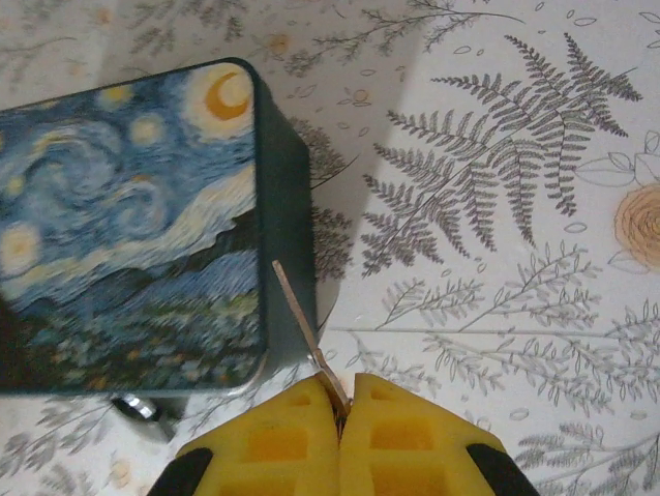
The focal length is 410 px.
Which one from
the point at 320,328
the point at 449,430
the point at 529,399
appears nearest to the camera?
the point at 449,430

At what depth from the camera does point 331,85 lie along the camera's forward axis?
0.232 metres

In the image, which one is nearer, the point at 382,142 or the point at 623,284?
the point at 623,284

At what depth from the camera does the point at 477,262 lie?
19.7 centimetres

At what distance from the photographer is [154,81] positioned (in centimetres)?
16.8

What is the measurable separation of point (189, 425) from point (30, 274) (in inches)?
4.37

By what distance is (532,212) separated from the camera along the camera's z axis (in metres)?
0.194

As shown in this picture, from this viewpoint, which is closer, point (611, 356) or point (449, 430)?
point (449, 430)

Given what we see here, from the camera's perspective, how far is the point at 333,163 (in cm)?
22.4

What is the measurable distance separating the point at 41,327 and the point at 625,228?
0.257 meters

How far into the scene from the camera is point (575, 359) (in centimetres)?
17.9

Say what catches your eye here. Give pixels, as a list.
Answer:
- key (304, 330)

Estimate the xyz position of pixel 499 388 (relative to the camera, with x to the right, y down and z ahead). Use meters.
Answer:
(0.078, 0.065, 0.185)

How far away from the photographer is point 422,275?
202 mm

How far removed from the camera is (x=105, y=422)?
0.233 meters

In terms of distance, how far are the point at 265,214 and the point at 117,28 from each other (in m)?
0.230

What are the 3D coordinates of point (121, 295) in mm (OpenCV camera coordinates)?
(-80, 18, 156)

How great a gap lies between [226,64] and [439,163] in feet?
0.372
